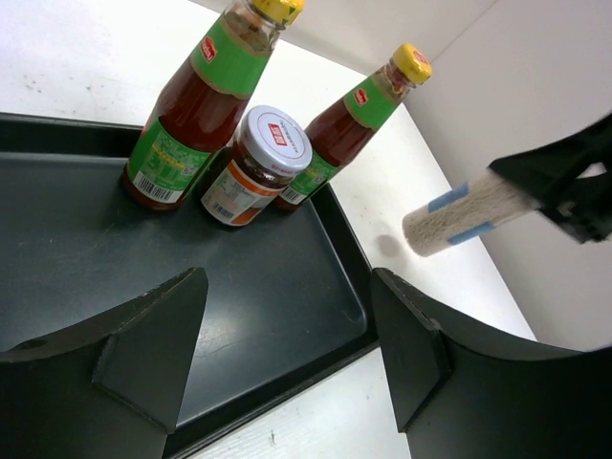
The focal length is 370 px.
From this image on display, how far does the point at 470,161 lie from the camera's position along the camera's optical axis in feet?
2.491

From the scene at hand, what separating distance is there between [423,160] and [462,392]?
689 millimetres

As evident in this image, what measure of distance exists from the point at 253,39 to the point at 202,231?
169 mm

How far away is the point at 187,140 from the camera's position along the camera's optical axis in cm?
23.7

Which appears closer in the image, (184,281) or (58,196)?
(184,281)

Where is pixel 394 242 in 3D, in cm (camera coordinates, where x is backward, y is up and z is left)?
(-49.7, -1.0, -12.7)

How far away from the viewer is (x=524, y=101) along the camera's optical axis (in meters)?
0.685

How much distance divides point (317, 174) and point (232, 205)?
0.286ft

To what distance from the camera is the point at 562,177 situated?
300mm

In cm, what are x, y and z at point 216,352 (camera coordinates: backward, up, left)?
(-27.2, -8.6, 6.0)

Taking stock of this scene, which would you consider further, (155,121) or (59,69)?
(59,69)

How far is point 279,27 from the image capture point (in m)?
0.193

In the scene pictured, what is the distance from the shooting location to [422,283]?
0.489 metres

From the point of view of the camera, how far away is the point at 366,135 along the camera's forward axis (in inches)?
12.48

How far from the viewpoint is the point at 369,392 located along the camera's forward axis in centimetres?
34.6

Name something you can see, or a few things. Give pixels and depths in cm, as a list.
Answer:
- white cylinder (469, 218): 38.4 cm

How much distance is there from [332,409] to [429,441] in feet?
0.817

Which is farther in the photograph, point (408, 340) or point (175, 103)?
point (175, 103)
